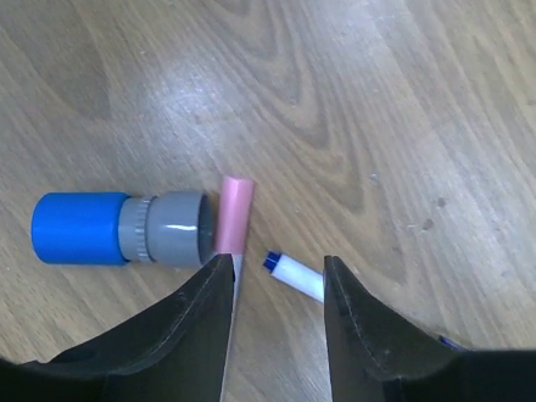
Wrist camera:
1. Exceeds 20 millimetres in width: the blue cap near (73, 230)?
yep
